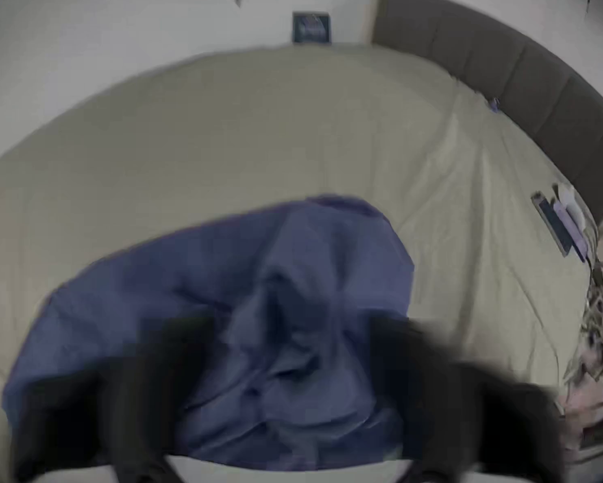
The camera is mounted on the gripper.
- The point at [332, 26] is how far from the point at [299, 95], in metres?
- Around 0.720 m.
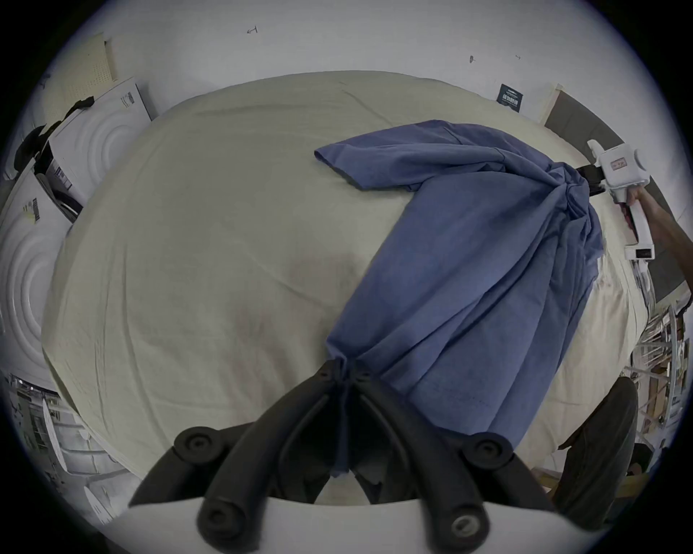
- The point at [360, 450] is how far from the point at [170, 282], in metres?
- Around 0.177 m.
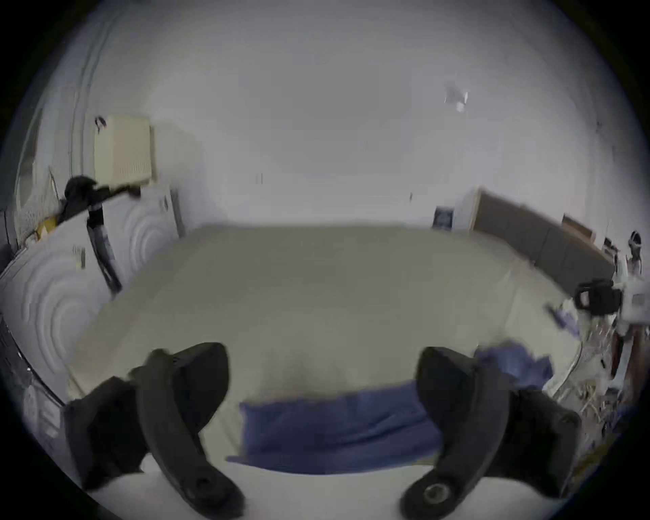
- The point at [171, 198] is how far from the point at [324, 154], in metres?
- Around 1.003 m.
